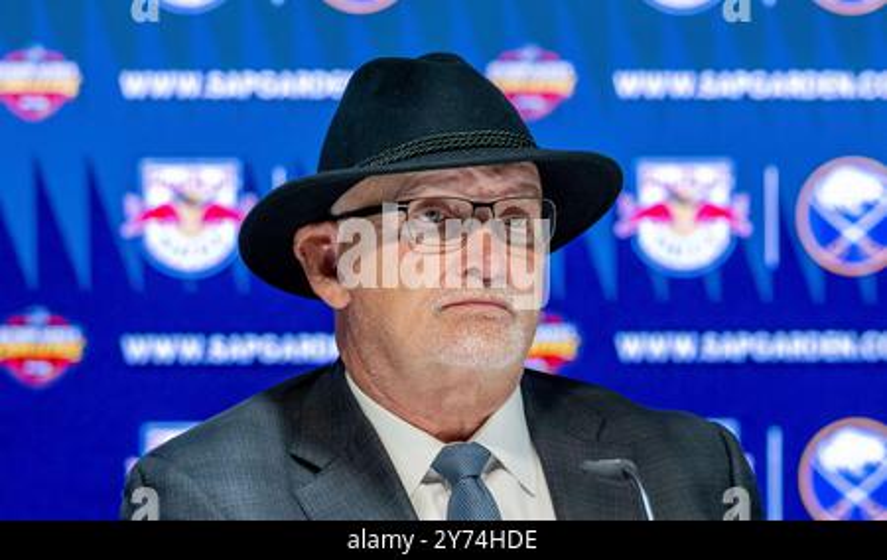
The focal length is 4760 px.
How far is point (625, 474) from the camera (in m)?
3.122
